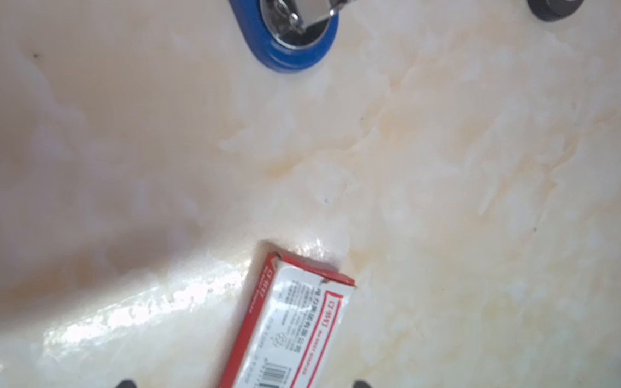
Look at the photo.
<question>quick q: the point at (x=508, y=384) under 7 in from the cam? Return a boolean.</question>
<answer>false</answer>
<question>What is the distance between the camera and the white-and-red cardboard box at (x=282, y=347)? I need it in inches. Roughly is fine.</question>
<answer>6 in</answer>
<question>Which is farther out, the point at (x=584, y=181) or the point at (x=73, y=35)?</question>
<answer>the point at (x=584, y=181)</answer>
